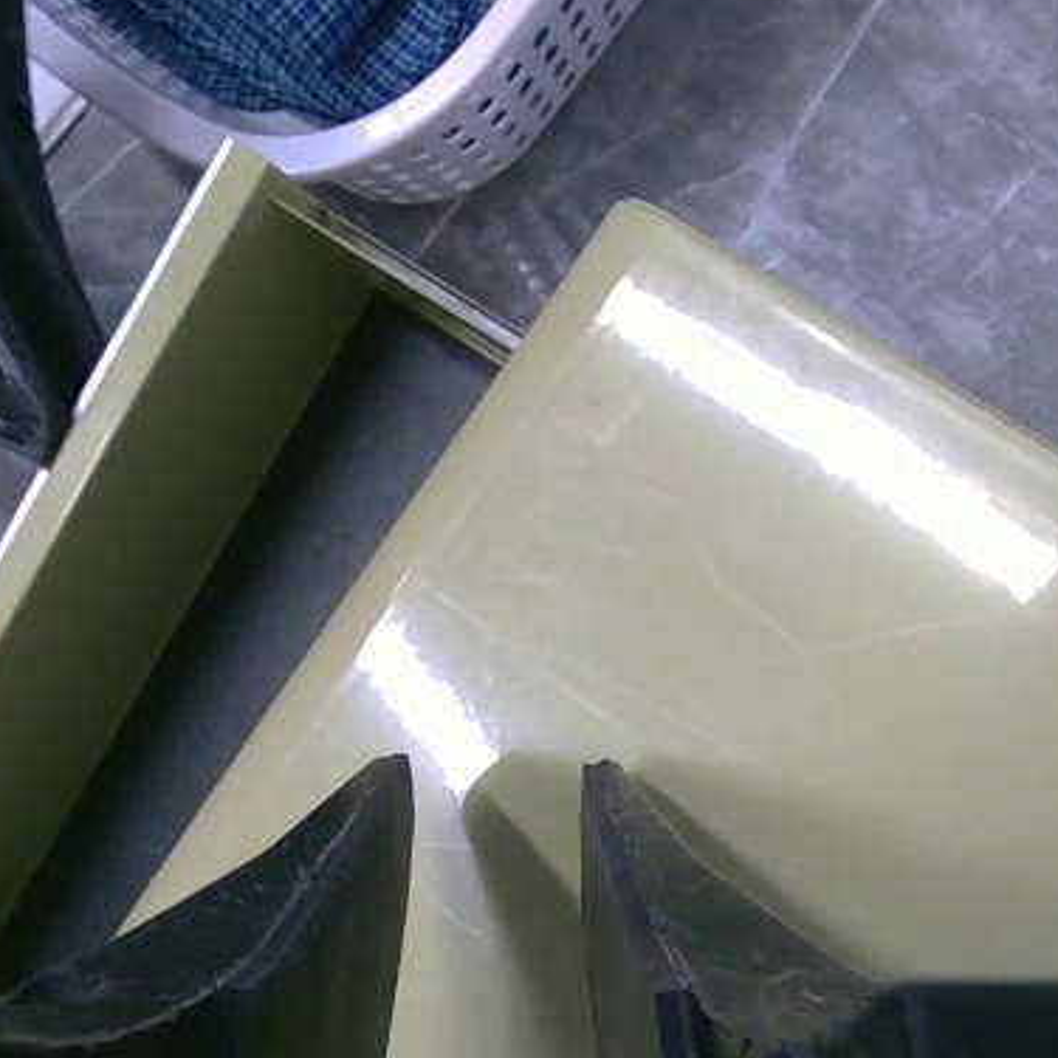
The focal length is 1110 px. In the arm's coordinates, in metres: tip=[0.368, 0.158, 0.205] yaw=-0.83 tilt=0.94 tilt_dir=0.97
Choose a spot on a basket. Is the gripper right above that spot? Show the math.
Basket: at (489, 102)
Spot straight below the gripper: (513, 780)
Offset right in the picture: about -0.052 m
Offset up in the picture: about 0.171 m
Picture right, in the arm's axes = (cos(yaw), sin(yaw)) = (cos(-0.83), sin(-0.83)) = (0.675, -0.738)
Picture up, in the arm's axes = (-sin(yaw), cos(yaw)) = (0.738, 0.675)
Move = offset right * picture right + offset up * picture up = -0.052 * (0.675, -0.738) + 0.171 * (0.738, 0.675) = (0.091, 0.154) m
Target = tip + move = (0.368, 0.158) + (0.091, 0.154) = (0.459, 0.312) m
Length of the move = sqrt(0.091^2 + 0.154^2) = 0.179 m
Lined up (within 0.02 m)? 0.179 >= 0.02, so no
